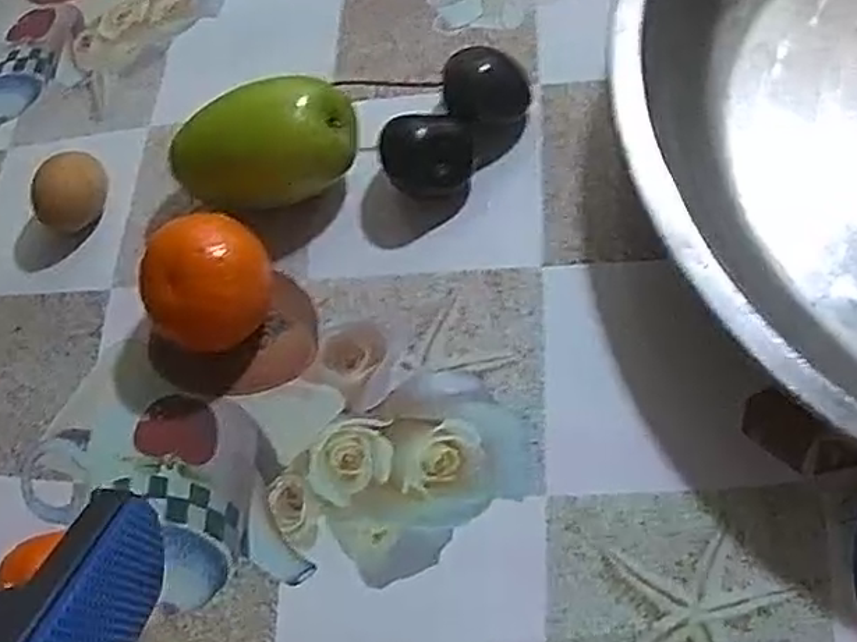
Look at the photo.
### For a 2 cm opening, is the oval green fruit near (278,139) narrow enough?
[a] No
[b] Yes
[a] No

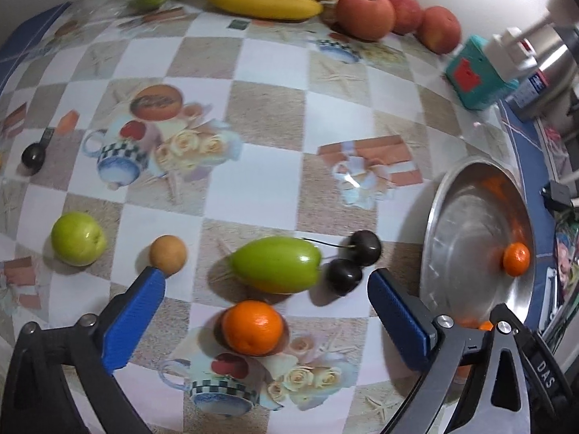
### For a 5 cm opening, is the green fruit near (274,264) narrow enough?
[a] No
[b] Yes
[b] Yes

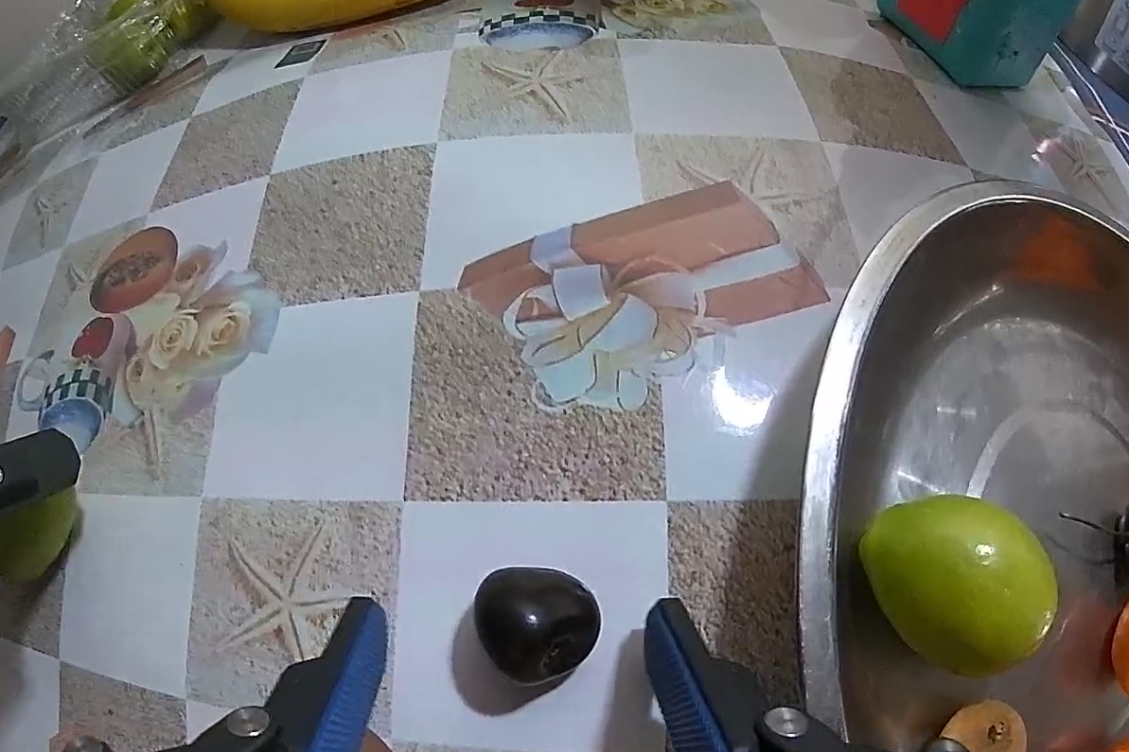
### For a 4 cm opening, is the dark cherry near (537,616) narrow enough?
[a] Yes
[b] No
[a] Yes

